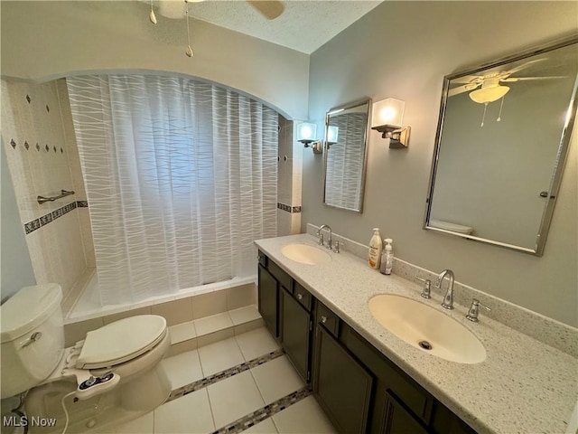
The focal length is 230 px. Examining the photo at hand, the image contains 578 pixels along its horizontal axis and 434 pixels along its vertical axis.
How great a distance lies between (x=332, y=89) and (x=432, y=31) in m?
0.76

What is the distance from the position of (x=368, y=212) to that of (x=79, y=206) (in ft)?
9.33

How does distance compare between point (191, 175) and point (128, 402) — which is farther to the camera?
point (191, 175)

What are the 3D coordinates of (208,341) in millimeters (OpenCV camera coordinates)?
(-662, 1018, 1890)

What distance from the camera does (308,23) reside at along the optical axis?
5.23 ft

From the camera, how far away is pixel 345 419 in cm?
109

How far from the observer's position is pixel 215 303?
81.9 inches

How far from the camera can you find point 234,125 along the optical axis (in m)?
2.01

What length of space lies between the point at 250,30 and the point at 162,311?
2278 millimetres

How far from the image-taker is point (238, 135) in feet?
6.63

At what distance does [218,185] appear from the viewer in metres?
2.04

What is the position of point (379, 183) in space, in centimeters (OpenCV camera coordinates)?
(57, -21, 146)

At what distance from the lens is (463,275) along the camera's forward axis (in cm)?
106

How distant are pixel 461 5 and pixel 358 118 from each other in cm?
68

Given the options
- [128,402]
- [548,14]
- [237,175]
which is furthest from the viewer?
[237,175]

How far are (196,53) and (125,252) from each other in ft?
5.05

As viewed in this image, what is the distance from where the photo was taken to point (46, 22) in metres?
1.26

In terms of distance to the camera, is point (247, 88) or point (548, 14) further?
point (247, 88)

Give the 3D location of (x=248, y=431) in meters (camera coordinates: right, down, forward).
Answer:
(-0.22, 1.18, 1.27)

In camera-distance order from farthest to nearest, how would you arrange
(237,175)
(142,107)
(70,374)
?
1. (237,175)
2. (142,107)
3. (70,374)

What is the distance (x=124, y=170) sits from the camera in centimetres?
165

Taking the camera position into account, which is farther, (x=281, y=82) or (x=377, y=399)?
(x=281, y=82)

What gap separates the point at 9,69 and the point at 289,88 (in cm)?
169
